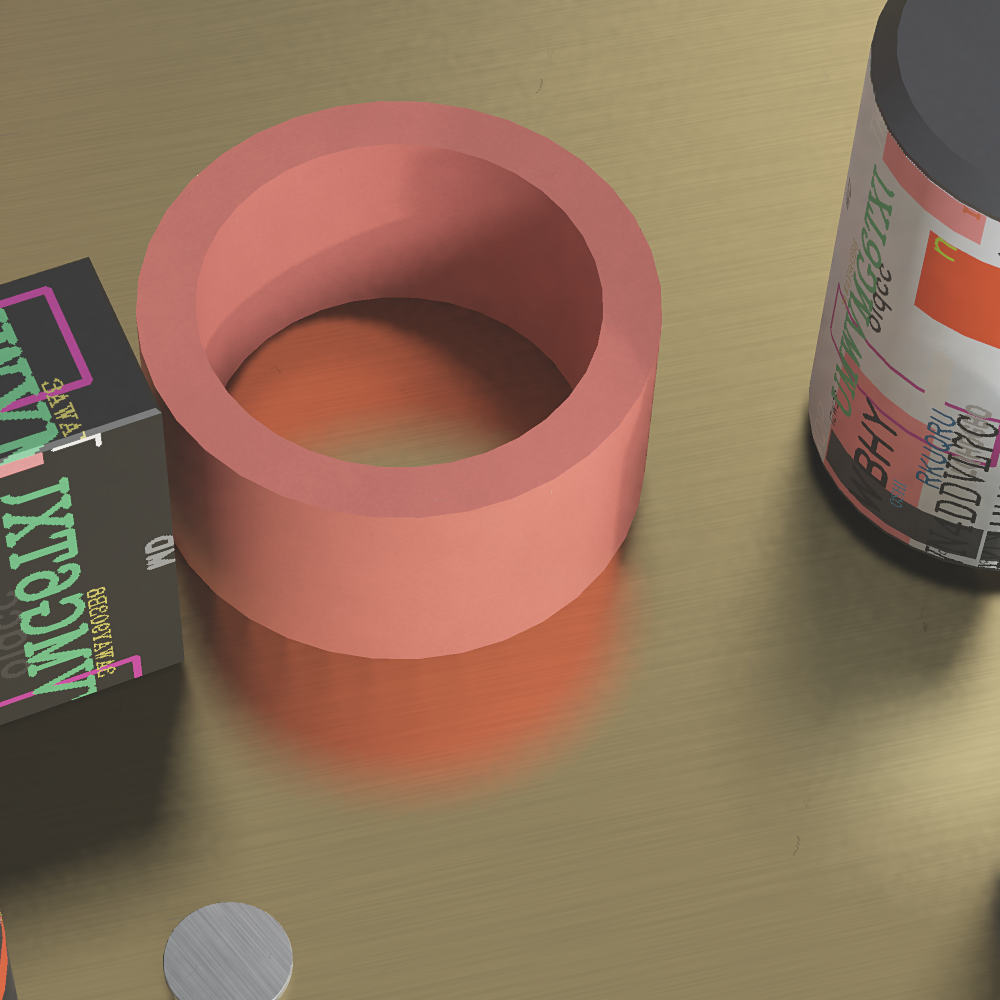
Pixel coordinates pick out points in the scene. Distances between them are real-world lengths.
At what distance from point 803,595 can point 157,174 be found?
0.166m

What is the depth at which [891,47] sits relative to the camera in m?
0.575

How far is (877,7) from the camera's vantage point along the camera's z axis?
2.390 ft

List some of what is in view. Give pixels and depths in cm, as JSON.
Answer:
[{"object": "coin", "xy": [228, 955], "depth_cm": 59.2}]

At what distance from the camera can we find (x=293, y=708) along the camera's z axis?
623 mm

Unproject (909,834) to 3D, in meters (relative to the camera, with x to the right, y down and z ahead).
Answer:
(0.076, 0.062, 0.612)

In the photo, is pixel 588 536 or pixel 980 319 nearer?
pixel 980 319

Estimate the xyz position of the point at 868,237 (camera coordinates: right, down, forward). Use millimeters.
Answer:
(66, -47, 594)

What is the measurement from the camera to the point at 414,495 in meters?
0.593

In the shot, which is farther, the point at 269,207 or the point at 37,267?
the point at 37,267

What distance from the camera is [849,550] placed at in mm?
647

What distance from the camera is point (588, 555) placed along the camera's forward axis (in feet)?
2.069

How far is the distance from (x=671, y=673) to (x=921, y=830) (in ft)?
0.184

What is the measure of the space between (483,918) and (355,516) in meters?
0.077

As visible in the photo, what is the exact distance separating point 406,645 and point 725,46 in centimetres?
17.1

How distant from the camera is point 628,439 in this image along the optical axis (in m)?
0.614

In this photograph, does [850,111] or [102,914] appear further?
[850,111]

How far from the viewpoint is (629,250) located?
2.055 ft
